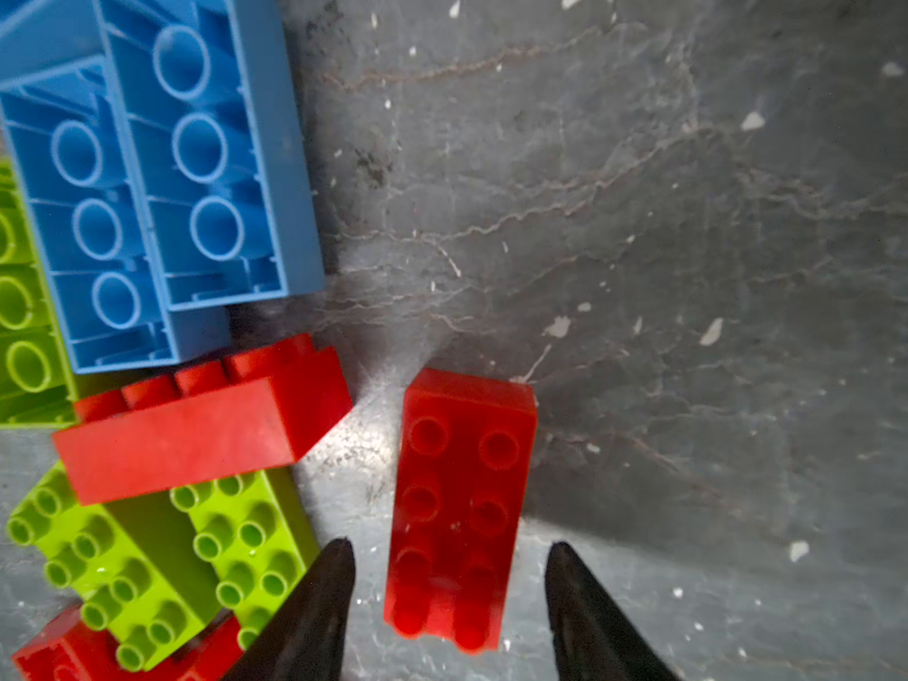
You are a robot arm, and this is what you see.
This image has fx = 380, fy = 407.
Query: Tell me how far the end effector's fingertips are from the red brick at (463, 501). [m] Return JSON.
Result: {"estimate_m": 0.016}
